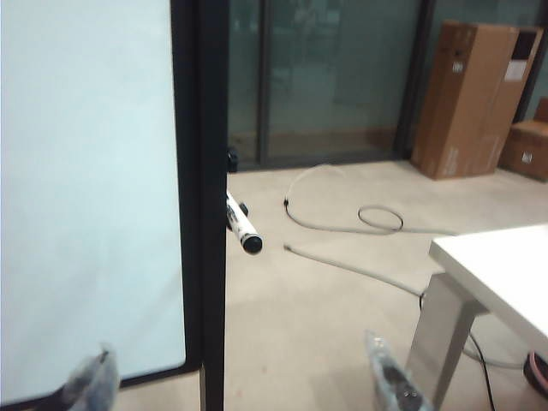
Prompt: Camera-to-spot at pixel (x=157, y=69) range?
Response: Roughly 264 mm

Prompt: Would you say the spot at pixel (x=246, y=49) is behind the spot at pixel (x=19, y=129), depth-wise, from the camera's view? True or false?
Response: True

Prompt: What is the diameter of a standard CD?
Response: 12 cm

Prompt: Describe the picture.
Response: A room with a pale floor shows a black-framed white panel on the left, loose cables on the floor, a white table on the right, and brown cardboard boxes near glass panels at the back.

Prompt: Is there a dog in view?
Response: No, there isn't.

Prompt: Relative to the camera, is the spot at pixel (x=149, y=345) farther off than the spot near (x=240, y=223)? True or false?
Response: True

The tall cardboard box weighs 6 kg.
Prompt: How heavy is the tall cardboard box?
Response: 6 kg

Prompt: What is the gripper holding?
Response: The gripper doesn't appear to be holding anything.

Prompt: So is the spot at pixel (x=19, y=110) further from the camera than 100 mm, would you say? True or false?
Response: True

